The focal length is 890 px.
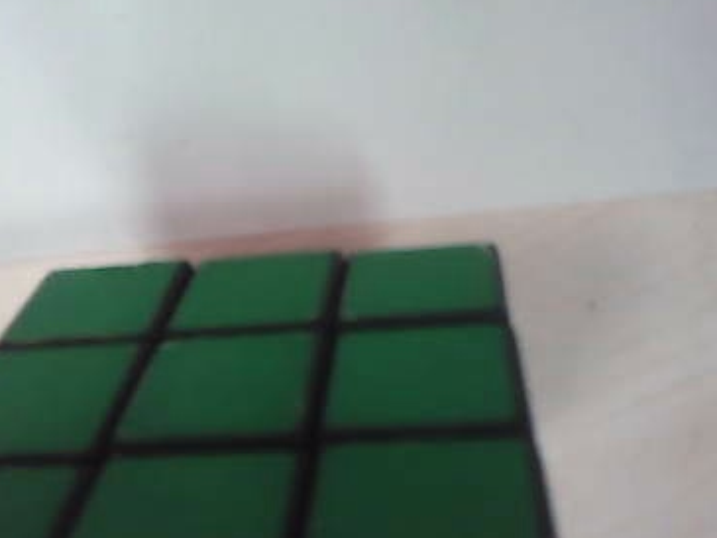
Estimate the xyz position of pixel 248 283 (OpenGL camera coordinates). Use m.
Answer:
(-0.013, -0.002, -0.103)

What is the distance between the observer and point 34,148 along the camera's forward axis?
12.7cm

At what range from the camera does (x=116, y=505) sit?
2.83 inches

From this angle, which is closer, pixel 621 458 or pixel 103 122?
pixel 103 122

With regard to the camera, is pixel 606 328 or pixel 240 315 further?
pixel 606 328

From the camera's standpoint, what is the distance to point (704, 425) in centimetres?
15.2

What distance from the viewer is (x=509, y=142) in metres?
0.129

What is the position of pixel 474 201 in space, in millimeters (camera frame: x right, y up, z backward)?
(17, 10, -133)

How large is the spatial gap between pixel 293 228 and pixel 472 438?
66 mm

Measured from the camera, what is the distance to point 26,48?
121 millimetres

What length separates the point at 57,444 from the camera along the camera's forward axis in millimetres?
81

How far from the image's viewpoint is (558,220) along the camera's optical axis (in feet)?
0.443

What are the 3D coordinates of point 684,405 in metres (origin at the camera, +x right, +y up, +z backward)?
(0.054, -0.023, -0.150)

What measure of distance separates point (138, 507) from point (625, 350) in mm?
96

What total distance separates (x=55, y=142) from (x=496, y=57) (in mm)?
63

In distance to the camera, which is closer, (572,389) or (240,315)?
(240,315)

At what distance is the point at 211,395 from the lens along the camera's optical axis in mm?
84

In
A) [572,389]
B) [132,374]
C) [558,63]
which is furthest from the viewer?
[572,389]

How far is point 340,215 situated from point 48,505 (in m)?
0.070

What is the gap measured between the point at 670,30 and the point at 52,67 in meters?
0.085

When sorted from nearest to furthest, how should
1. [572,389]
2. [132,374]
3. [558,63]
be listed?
1. [132,374]
2. [558,63]
3. [572,389]

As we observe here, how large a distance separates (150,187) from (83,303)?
0.031 meters

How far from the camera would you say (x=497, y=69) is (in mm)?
125
